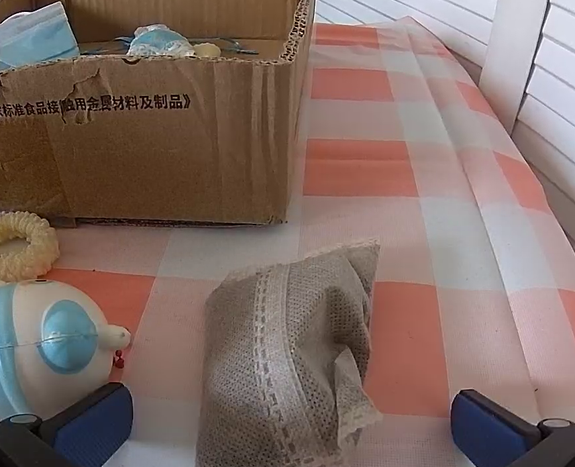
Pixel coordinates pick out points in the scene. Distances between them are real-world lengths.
Q1. How far is the point at (28,249) to the point at (555,18)?
A1. 34.4 centimetres.

Q2. Please report the distance between the lens and the point at (131,274).
A2. 19.0 centimetres.

Q3. Looking at this photo, is the point at (555,18) farther from the camera than the point at (443,432)? Answer yes or no.
A3. Yes.

Q4. Compare the depth of the point at (5,30) and the point at (28,249); which is closer to the camera?
A4. The point at (28,249).

Q5. Give me the range from the camera to the point at (69,396).
A5. 12.0 centimetres.

Q6. How far does the point at (407,117) lie from the point of view of this shot?
A6. 29.3 centimetres.

